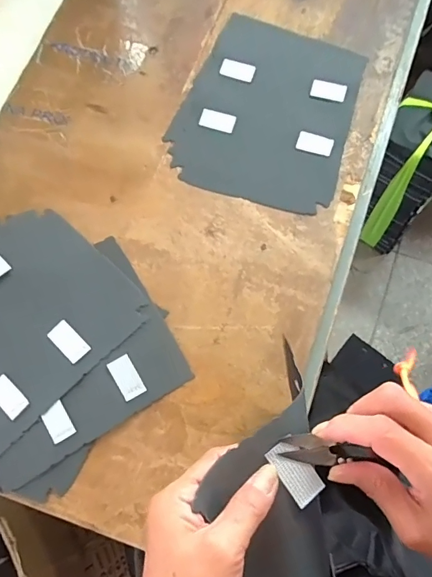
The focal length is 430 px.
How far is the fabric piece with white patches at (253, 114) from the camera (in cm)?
46.0
